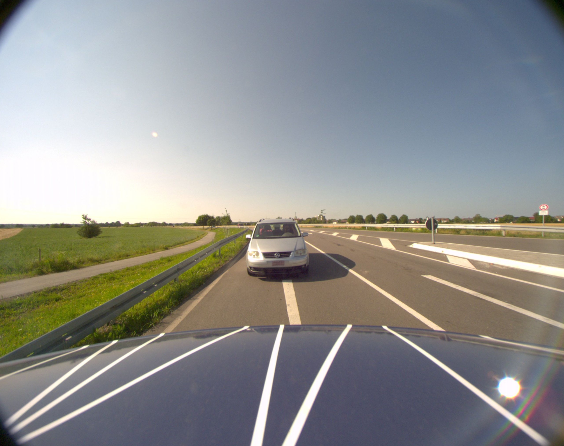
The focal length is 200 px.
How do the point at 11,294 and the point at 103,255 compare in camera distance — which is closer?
the point at 11,294

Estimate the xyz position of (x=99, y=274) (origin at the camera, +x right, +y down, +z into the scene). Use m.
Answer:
(-9.25, 2.61, 10.13)

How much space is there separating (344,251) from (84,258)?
17.1 m

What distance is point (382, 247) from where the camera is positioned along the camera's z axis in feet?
34.7

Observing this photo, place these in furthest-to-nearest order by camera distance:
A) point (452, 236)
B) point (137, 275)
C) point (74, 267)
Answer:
point (452, 236) → point (74, 267) → point (137, 275)

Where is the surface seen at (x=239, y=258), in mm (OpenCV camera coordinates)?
(-1930, 1628, 9057)

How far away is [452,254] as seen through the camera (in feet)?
25.4

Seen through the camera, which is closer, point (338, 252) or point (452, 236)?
point (338, 252)

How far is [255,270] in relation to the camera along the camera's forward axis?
499cm

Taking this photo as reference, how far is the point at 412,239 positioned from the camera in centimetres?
1364

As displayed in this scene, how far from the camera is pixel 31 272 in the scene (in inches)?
416

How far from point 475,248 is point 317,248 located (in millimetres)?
7379

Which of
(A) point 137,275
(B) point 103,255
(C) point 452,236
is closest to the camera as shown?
(A) point 137,275

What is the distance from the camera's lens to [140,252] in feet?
63.4

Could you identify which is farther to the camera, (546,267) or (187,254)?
(187,254)

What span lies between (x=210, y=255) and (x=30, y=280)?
9.31 m

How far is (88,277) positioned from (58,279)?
4.47ft

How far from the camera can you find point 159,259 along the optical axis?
49.0 ft

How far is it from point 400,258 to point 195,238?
44.6 metres

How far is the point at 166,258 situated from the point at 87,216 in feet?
197

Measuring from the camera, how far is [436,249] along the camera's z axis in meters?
8.96

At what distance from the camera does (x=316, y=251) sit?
10292 mm

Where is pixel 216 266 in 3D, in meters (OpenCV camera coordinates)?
(-2.52, 1.68, 7.64)
